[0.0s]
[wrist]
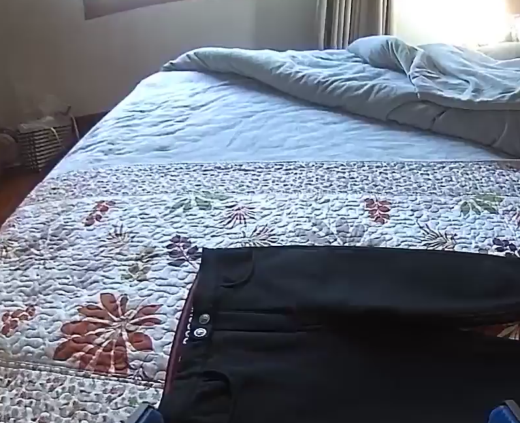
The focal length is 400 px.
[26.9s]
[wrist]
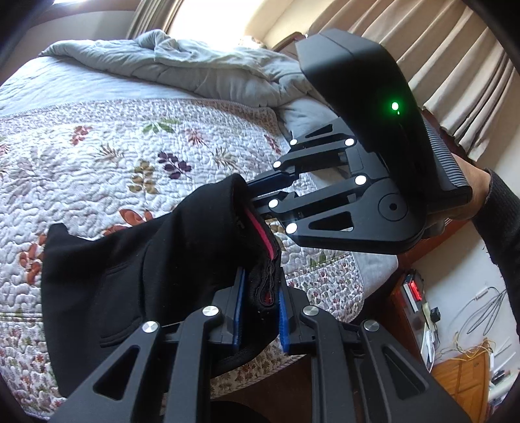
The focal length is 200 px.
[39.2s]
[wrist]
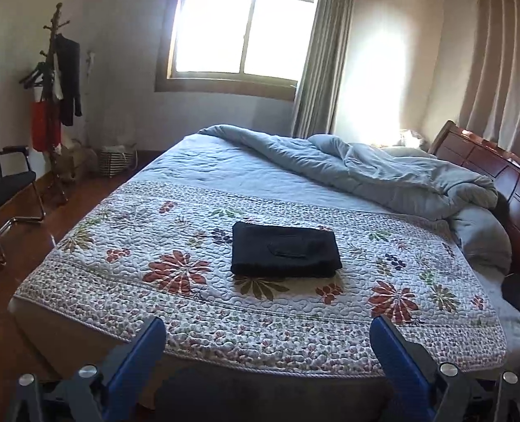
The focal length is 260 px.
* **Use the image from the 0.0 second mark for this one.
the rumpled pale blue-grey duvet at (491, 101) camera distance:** 94 centimetres
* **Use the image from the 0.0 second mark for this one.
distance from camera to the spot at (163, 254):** 70 centimetres
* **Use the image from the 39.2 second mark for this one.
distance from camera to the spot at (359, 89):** 204 centimetres
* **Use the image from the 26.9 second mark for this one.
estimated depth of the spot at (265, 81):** 65 centimetres
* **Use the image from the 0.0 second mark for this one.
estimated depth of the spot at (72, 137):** 231 centimetres
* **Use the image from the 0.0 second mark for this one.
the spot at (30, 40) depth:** 216 centimetres
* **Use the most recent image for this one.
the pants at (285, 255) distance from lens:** 69 centimetres
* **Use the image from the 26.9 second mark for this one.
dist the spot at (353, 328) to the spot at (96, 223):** 33 centimetres
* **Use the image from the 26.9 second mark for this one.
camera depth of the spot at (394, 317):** 57 centimetres
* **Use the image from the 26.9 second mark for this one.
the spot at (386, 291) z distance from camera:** 61 centimetres
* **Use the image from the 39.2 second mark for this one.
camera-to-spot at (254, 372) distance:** 43 centimetres
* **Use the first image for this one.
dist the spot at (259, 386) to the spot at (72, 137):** 231 centimetres
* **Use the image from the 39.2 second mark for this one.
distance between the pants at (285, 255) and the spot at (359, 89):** 202 centimetres
